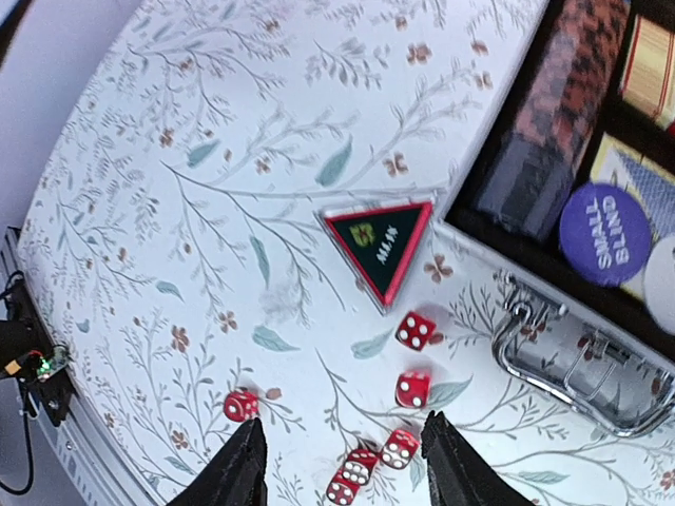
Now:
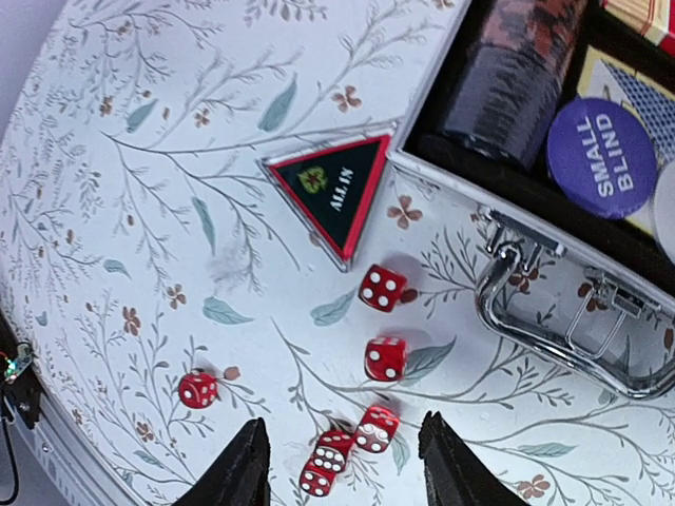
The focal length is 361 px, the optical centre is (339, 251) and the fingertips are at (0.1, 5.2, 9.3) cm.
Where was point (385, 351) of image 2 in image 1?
[413, 383]
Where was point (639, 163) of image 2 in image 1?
[636, 240]
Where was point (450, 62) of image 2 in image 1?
[487, 147]
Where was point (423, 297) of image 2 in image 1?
[448, 341]
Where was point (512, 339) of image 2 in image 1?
[519, 380]
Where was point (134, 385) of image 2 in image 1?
[175, 396]
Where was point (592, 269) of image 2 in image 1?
[588, 326]
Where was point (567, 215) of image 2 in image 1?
[571, 282]
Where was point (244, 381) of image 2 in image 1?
[284, 401]
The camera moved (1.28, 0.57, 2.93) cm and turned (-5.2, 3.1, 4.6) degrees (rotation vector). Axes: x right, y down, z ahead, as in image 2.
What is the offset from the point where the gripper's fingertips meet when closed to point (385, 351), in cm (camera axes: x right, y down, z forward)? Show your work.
In image 1: (413, 383)
Lens distortion: too large to triangulate
Depth ≈ 13.8 cm
Right of the camera ≈ 1.8 cm
Down from the camera ≈ 4.0 cm
From the fingertips = (right, down, depth) - fingertips = (1.8, 4.0, 13.8) - (0.1, 5.2, 9.3) = (1.7, -1.2, 4.5) cm
Would the fingertips close on that exact spot? no
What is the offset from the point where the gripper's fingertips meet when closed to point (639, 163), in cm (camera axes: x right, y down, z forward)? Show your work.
In image 1: (636, 240)
Lens distortion: significant, but it mostly cancels in the depth
Corrected for the turn = (636, 240) rotated by (5.2, -3.1, -4.6) degrees = (604, 186)
Shift in x = 604 - 639 = -35 px
Pixels from centre = 604 - 339 = 265 px
Depth = (focal length · move right - pixels from centre · move ahead) / shift = (361 · 1.28 - 265 · 2.93) / (-35) = (462.08 - 776.45) / (-35) = -314.37 / (-35) = 9.0 cm
Right of the camera ≈ 10.1 cm
Down from the camera ≈ -3.0 cm
From the fingertips = (right, down, depth) - fingertips = (10.1, -3.0, 9.0) - (0.1, 5.2, 9.3) = (10.0, -8.2, -0.3) cm
Would the fingertips close on that exact spot? no
